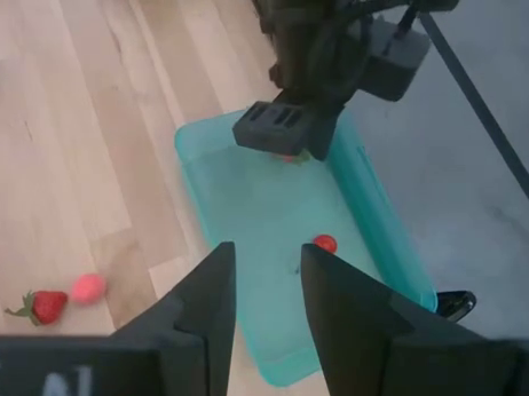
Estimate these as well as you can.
how much the gripper must go left-right, up-down and front-back for touching the strawberry @ <42, 302>, in cm?
Answer:
left: 18 cm, then down: 15 cm, then forward: 19 cm
